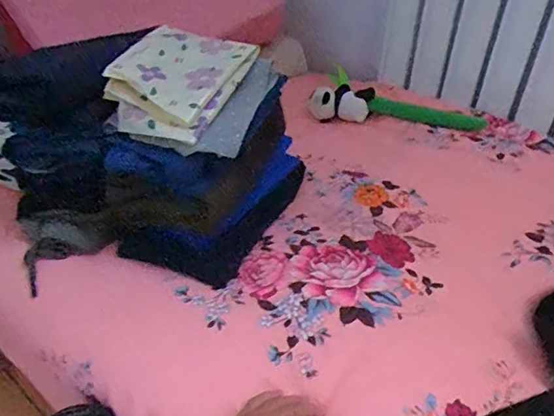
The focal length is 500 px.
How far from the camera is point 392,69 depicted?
1.167 meters

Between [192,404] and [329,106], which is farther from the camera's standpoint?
[329,106]

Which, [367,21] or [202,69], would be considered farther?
[367,21]

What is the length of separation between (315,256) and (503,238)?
0.301 m

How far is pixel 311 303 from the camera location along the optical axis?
64.9cm

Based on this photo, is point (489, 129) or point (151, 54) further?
point (489, 129)

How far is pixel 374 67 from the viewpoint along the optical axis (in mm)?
1149

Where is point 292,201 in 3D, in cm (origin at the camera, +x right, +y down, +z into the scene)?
(2.6, -1.1, 84.5)

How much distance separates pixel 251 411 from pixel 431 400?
0.647 ft

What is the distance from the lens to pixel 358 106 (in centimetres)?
106.5

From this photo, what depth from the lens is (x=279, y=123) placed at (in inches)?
29.26

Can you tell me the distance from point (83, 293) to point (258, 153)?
0.343 metres

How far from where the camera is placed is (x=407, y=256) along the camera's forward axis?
733 mm

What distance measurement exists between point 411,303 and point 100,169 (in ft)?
1.567

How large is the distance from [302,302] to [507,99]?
659 mm

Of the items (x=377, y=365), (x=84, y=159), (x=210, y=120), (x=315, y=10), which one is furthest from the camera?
(x=315, y=10)

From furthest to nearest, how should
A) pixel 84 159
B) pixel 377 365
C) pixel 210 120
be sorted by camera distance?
pixel 84 159
pixel 210 120
pixel 377 365

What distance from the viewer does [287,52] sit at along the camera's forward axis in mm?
1009

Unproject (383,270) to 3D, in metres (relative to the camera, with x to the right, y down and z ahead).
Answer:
(0.151, 0.088, 0.705)

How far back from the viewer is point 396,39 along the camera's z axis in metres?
1.118

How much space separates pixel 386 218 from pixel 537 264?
0.230 meters

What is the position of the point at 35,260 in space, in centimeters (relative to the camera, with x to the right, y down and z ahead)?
(-35.3, 7.7, 72.7)

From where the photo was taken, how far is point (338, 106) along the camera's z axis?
1.069 metres
